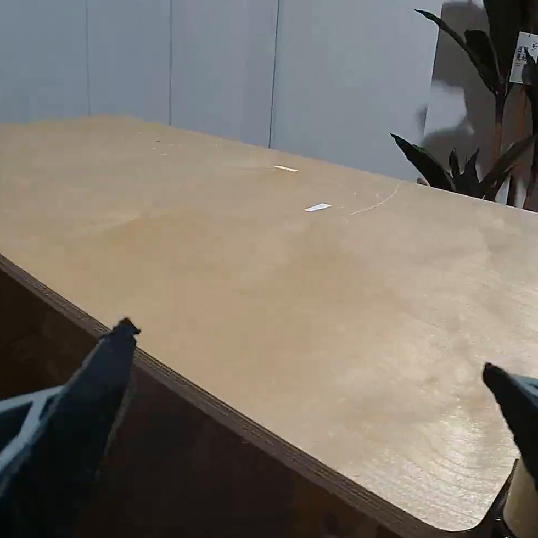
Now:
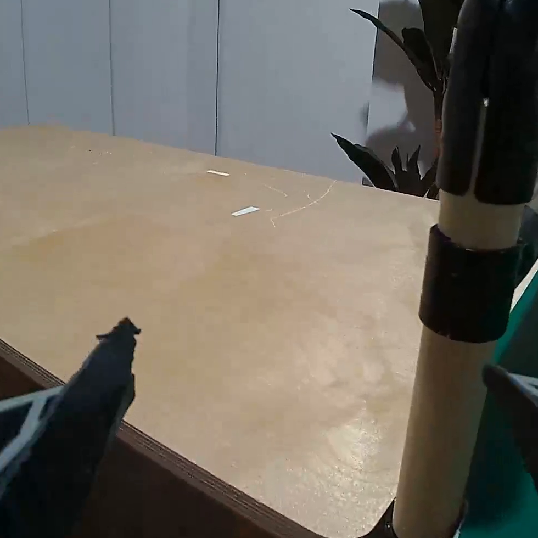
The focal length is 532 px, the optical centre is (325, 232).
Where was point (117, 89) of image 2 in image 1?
[176, 82]
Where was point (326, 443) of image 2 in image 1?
[425, 438]
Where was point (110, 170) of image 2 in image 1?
[180, 162]
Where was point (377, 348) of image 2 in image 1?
[465, 349]
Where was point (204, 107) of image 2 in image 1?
[260, 103]
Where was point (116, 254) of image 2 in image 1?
[199, 244]
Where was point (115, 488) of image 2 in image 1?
[163, 473]
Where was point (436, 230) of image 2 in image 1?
out of view
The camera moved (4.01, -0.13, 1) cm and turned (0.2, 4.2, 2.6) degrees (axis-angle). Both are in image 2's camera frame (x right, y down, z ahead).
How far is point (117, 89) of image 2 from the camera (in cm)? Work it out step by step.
In image 1: (176, 82)
Lens distortion: small
Without the rotation = (176, 82) rotated by (-0.2, -4.2, -2.6) degrees = (126, 88)
Shift in x = 126 − 117 = 9 px, too small to triangulate
Depth by eye ≈ 227.8 cm
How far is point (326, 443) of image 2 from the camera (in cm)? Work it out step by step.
In image 1: (425, 438)
Lens distortion: small
Without the rotation = (425, 438) rotated by (-0.2, -4.2, -2.6) degrees = (394, 434)
Shift in x = 394 − 326 = 68 px
Pixels from centre = 394 − 325 = 69 px
Depth = (focal length × move right − pixels from centre × move ahead) ÷ shift = (532 × 4.01 − 69 × 1) ÷ 68 = (2133.32 − 69) ÷ 68 = 2064.32 ÷ 68 = 30.4 cm
